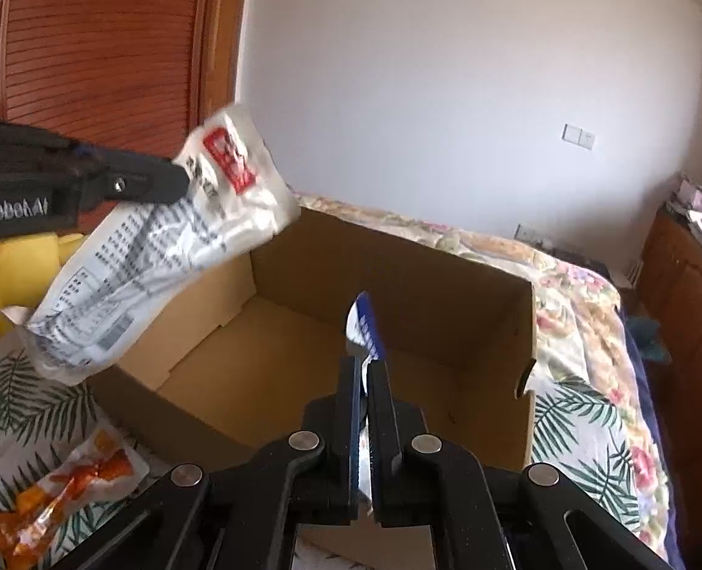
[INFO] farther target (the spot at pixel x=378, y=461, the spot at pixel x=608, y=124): The spot at pixel x=608, y=124
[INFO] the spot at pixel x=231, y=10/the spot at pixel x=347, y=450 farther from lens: The spot at pixel x=231, y=10
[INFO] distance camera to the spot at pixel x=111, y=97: 75.8cm
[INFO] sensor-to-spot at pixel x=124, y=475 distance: 21.2cm
